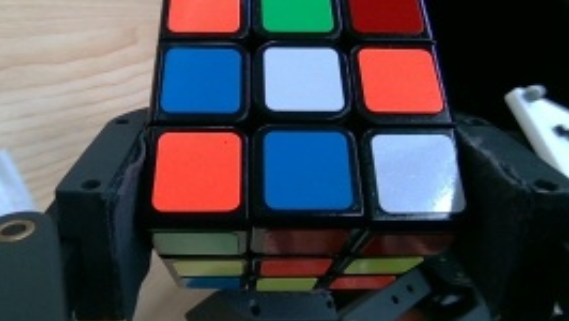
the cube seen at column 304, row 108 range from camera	9.0 centimeters.
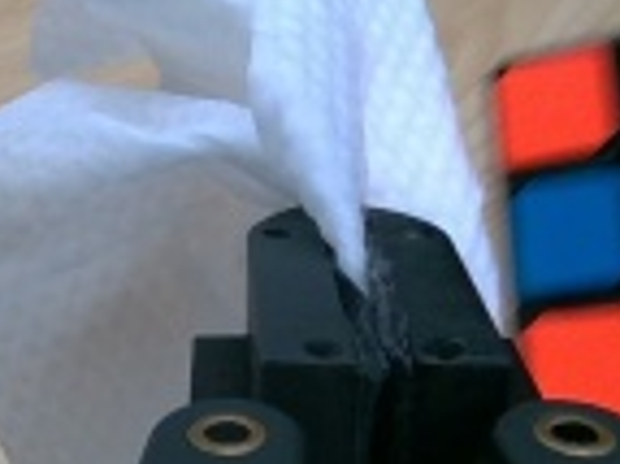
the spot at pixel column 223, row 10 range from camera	12.5 centimeters.
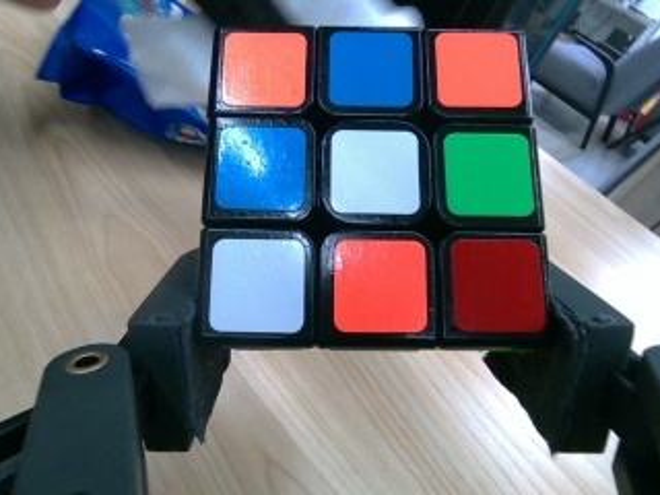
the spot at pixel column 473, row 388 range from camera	21.2 centimeters.
